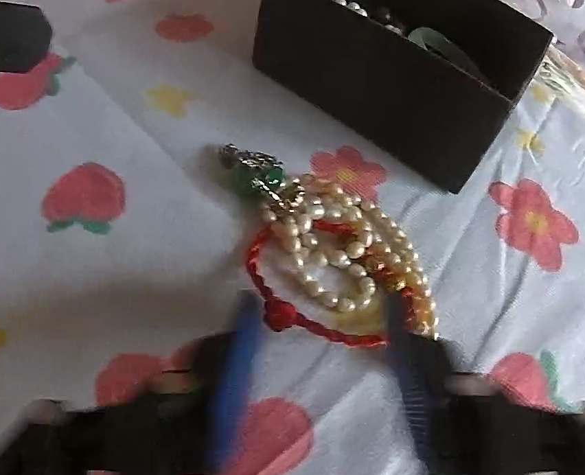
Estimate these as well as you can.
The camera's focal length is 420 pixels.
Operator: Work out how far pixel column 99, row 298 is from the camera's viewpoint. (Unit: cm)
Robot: approximately 13.0 cm
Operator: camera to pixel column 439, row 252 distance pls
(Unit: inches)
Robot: approximately 6.5 in
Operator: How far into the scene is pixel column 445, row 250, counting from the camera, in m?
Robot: approximately 0.165 m
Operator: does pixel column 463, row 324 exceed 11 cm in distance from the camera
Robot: yep
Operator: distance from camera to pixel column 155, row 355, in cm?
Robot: approximately 12.4 cm
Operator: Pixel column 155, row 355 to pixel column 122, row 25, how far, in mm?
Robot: approximately 201 mm
